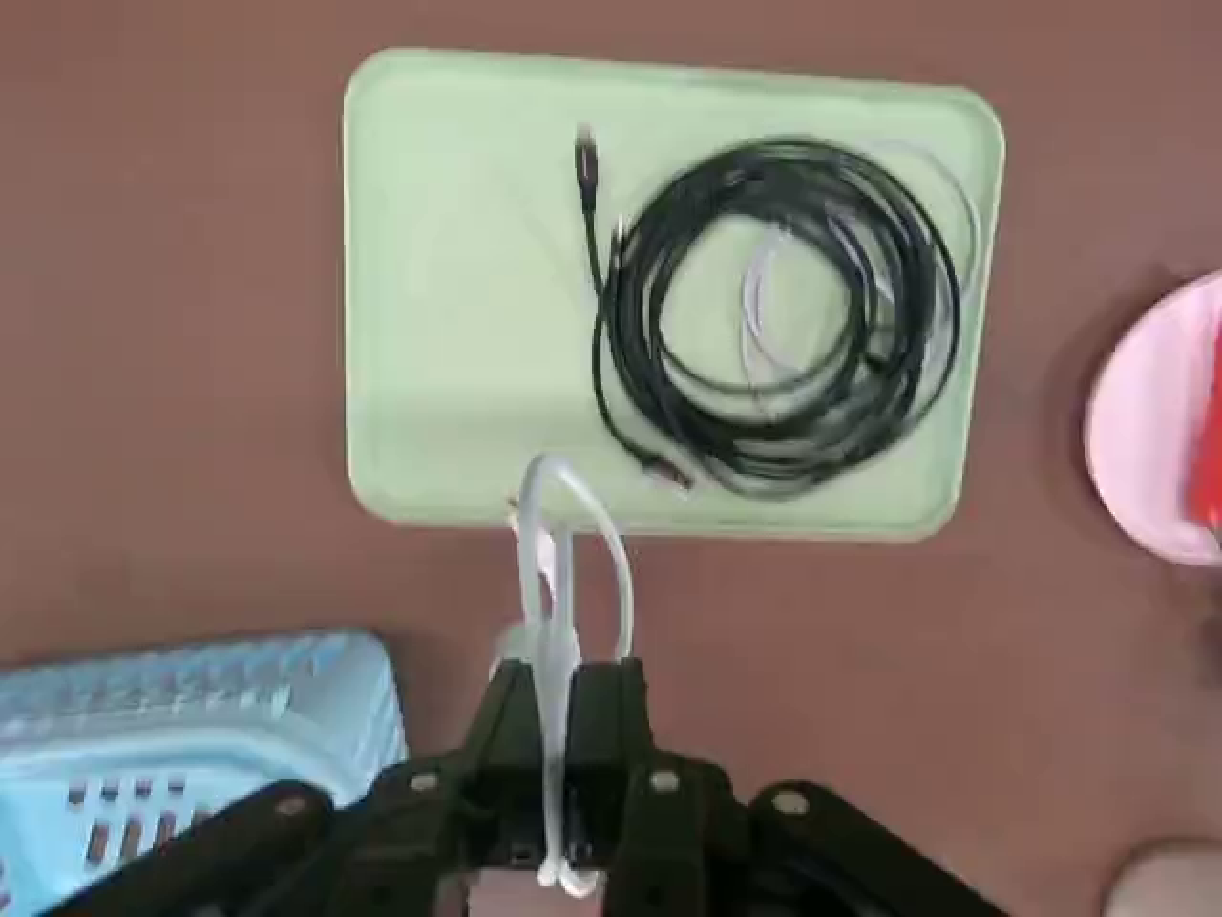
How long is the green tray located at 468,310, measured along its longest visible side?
0.38 m
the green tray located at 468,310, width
0.27 m
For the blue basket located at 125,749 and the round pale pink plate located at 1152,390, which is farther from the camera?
the round pale pink plate
